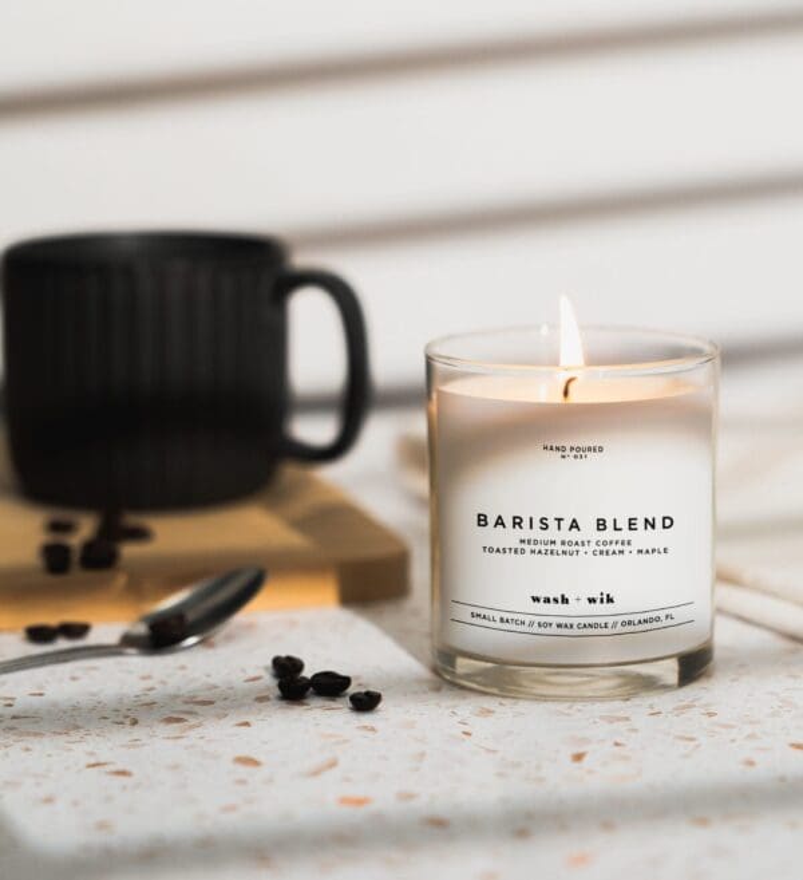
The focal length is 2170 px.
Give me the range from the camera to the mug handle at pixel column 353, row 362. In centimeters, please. In camera coordinates, the mug handle at pixel column 353, row 362 has a depth of 74.7 cm.
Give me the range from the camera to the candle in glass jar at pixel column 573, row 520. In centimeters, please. In camera coordinates, the candle in glass jar at pixel column 573, row 520 has a depth of 55.8 cm.
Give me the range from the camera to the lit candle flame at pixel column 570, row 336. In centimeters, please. In camera coordinates, the lit candle flame at pixel column 570, row 336 has a depth of 58.2 cm.
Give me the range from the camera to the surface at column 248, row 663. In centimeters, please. In camera coordinates, the surface at column 248, row 663 has a depth of 61.1 cm.
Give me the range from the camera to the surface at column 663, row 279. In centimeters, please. In camera coordinates, the surface at column 663, row 279 has a depth of 91.8 cm.
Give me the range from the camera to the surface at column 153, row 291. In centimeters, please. In camera coordinates, the surface at column 153, row 291 has a depth of 72.6 cm.
